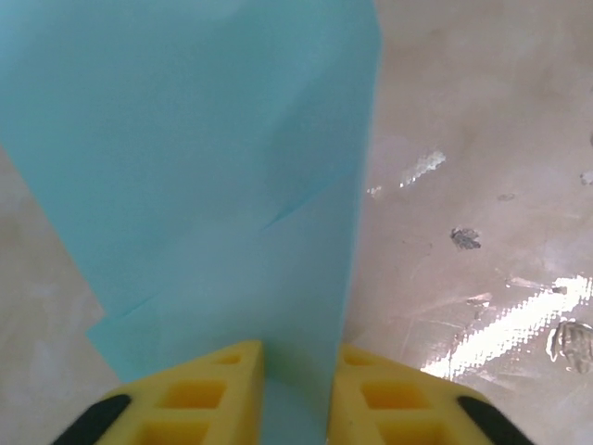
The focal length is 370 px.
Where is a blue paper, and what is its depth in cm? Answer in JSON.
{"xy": [183, 136], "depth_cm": 10.5}
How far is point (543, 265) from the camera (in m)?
0.099
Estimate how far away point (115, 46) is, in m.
0.106
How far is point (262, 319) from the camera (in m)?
0.103
